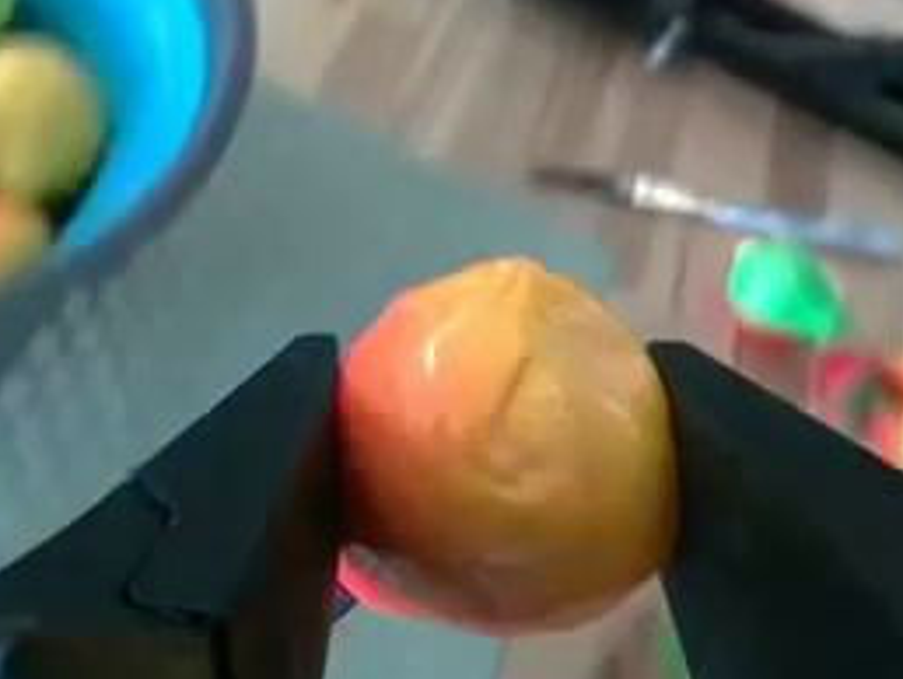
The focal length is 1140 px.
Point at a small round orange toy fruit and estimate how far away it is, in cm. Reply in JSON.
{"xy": [505, 435], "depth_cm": 8.8}
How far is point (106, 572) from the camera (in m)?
0.064
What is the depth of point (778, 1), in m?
0.735
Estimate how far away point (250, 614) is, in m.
0.065
